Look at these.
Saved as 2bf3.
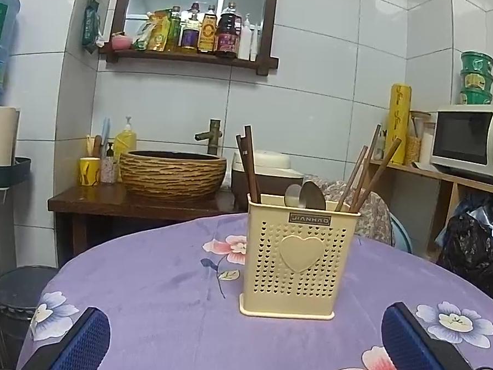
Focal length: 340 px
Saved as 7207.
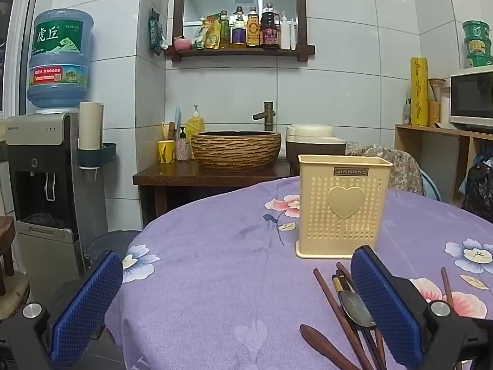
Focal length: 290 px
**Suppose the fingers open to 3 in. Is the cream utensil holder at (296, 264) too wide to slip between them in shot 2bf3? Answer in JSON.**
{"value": true}

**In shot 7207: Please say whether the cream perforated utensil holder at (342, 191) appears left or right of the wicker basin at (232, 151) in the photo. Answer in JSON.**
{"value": "right"}

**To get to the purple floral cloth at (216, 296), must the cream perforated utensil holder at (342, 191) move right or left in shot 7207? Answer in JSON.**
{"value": "left"}

